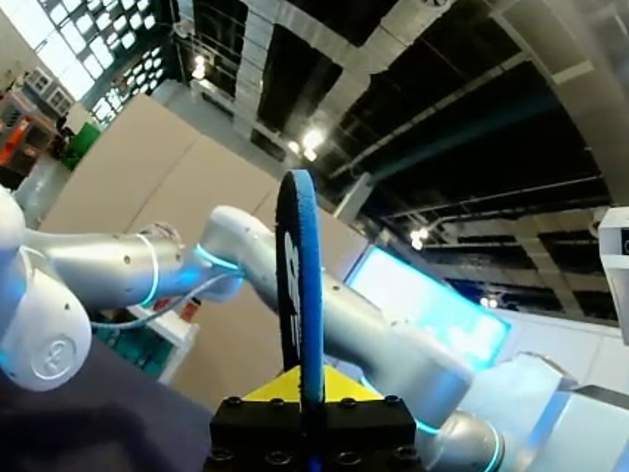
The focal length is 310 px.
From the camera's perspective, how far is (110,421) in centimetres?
50.6

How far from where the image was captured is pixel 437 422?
0.978ft

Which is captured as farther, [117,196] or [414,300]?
[117,196]

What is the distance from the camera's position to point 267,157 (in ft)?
28.84

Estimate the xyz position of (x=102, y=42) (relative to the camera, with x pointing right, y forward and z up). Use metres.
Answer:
(-4.985, 5.023, 4.650)

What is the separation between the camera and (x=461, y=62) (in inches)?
160.57

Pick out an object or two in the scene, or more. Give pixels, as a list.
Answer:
- blue insole [298,272]

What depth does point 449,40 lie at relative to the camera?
12.738ft

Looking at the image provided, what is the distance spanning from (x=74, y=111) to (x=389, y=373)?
7300 millimetres

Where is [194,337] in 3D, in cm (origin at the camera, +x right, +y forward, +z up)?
(-70.9, 167.3, -58.9)

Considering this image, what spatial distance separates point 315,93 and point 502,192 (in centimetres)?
455.7

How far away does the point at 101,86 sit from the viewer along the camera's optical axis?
18.880ft

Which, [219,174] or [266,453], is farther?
[219,174]

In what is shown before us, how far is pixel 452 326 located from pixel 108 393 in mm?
1745

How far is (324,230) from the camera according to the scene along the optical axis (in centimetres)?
218.0

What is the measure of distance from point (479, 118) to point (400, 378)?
5.65 meters

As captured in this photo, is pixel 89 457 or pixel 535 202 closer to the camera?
pixel 89 457

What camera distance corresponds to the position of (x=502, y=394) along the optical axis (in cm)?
42.5
